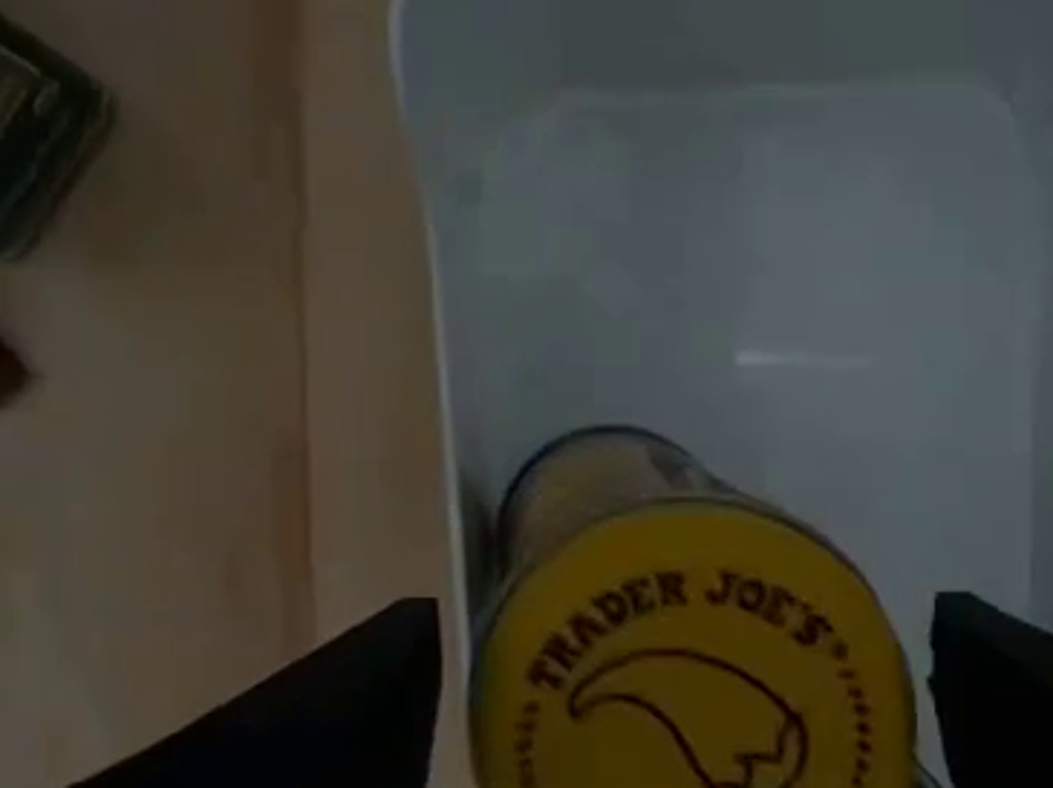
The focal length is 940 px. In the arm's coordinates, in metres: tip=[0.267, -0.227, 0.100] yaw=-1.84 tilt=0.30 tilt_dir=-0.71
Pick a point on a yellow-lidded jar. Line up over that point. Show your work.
Yellow-lidded jar: pixel (688, 723)
Spot straight below the gripper: (687, 641)
Offset right in the picture ≈ -0.003 m
Offset up in the picture ≈ -0.006 m
Picture right, in the arm's axes = (cos(yaw), sin(yaw)) = (cos(-1.84), sin(-1.84)) = (-0.266, -0.964)
Picture up, in the arm's axes = (-sin(yaw), cos(yaw)) = (0.964, -0.266)
Move = offset right * picture right + offset up * picture up = -0.003 * (-0.266, -0.964) + (-0.006) * (0.964, -0.266) = (-0.005, 0.004) m
New position = tip + move = (0.267, -0.227) + (-0.005, 0.004) = (0.262, -0.223) m
Distance to move = sqrt((-0.005)^2 + 0.004^2) = 0.006 m
Lined up to begin with (within 0.02 m)? 0.006 < 0.02, so yes
